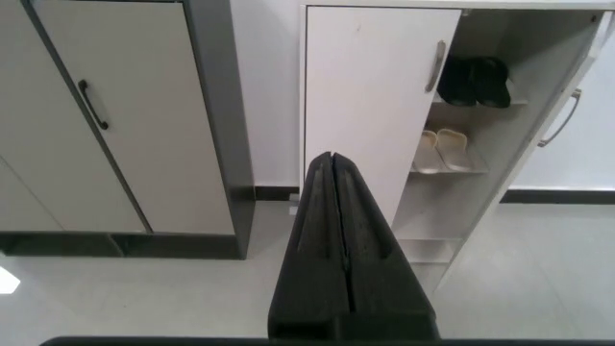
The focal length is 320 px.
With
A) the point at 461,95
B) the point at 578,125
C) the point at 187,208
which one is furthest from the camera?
the point at 578,125

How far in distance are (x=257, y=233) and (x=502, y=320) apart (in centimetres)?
79.8

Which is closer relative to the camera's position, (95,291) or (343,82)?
(343,82)

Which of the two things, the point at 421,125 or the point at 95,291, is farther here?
the point at 95,291

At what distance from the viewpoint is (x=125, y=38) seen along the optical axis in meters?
0.529

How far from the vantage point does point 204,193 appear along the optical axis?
2.615 feet

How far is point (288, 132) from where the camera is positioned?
101.2 centimetres

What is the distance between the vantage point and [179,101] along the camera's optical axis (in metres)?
0.608

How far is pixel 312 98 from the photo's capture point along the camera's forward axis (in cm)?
59.9

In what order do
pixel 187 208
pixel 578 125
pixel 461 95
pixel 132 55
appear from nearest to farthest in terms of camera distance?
pixel 132 55, pixel 461 95, pixel 187 208, pixel 578 125

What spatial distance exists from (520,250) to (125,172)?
123.2 centimetres

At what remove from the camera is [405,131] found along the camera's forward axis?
659 millimetres

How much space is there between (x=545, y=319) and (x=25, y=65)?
1408mm

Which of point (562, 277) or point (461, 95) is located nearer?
point (461, 95)

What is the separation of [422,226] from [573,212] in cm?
69.2

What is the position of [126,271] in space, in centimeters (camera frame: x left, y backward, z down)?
(56.2, -100.3, 29.6)

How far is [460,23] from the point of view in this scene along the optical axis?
0.772 m

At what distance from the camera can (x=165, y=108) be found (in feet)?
2.034

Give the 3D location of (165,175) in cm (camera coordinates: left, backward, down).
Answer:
(32.8, -75.3, -0.6)

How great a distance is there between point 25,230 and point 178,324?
534 millimetres

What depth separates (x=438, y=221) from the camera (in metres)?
0.973

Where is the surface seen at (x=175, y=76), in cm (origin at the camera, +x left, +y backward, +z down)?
(23.2, -57.2, -18.3)

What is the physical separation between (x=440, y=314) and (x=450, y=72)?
675 millimetres
